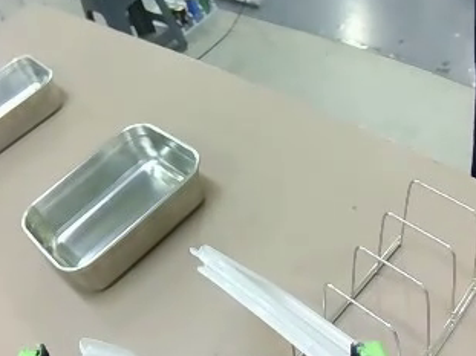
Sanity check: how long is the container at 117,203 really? 191 millimetres
